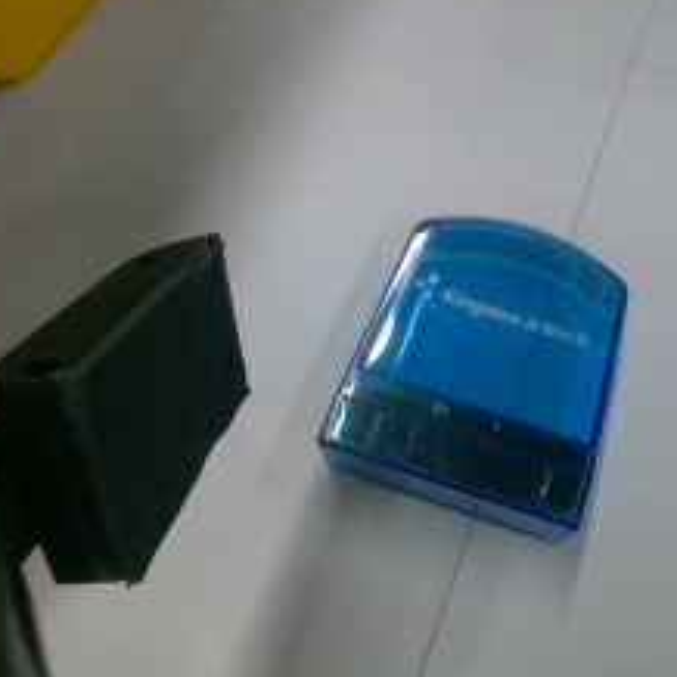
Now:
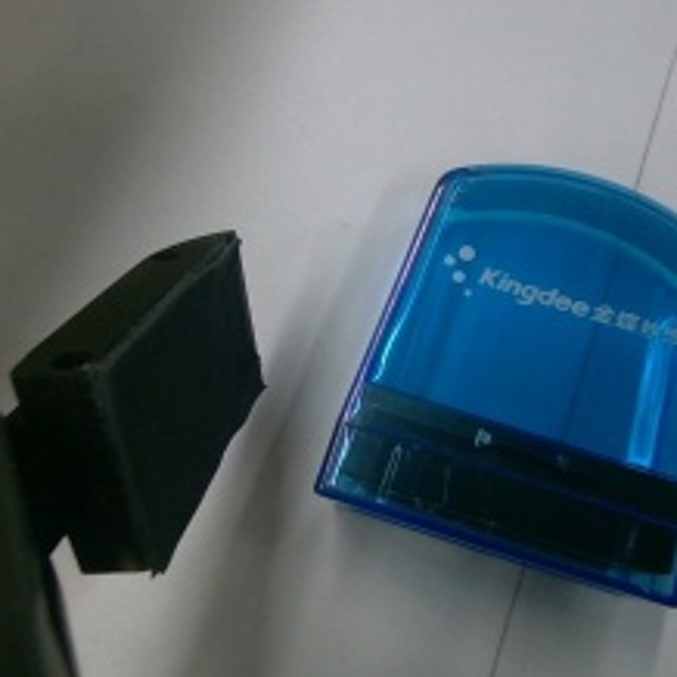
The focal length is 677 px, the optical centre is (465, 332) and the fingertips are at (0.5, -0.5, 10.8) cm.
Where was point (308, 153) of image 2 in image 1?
[315, 209]
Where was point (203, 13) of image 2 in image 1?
[239, 102]
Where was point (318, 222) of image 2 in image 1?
[322, 259]
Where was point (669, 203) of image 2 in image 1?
[590, 249]
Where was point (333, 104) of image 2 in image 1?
[335, 172]
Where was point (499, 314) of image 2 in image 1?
[457, 322]
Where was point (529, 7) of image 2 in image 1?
[489, 102]
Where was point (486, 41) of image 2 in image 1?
[454, 127]
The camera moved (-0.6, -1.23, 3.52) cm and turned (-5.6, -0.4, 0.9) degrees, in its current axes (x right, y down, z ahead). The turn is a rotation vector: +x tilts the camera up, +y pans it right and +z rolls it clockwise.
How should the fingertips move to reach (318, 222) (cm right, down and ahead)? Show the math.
Same point in image 1: (322, 259)
Lens distortion: small
With the camera's turn undone = (322, 259) rotated by (5.6, 0.4, -0.9) degrees = (323, 194)
Shift in y = 194 − 222 = -28 px
Pixels from centre = 194 − 332 = -138 px
Depth = (focal length × move down − pixels from centre × move ahead) / shift = (677 × (-1.23) − (-138) × 3.52) / (-28) = (-832.71 − (-485.76)) / (-28) = -346.95 / (-28) = 12.4 cm
Right of the camera = (x − centre x) × depth / focal length = (318 − 465) × 12.4 / 677 = -2.7 cm
Down from the camera = (y − centre y) × depth / focal length = (222 − 332) × 12.4 / 677 = -2.0 cm
From the fingertips = (right, down, depth) − fingertips = (-2.7, -2.0, 12.4) − (0.5, -0.5, 10.8) = (-3.2, -1.5, 1.6) cm
Would closing now pinch that exact spot? no
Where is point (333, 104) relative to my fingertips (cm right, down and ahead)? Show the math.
Same point in image 1: (335, 172)
Lens distortion: small
With the camera's turn undone = (335, 172) rotated by (5.6, 0.4, -0.9) degrees = (333, 103)
Shift in y = 103 − 104 = -1 px, too small to triangulate
Depth ≈ 13.0 cm
Right of the camera = (x − centre x) × depth / focal length = (333 − 465) × 13.0 / 677 = -2.5 cm
Down from the camera = (y − centre y) × depth / focal length = (104 − 332) × 13.0 / 677 = -4.4 cm
From the fingertips = (right, down, depth) − fingertips = (-2.5, -4.4, 13.0) − (0.5, -0.5, 10.8) = (-3.0, -3.9, 2.2) cm
Would closing now pinch that exact spot? no
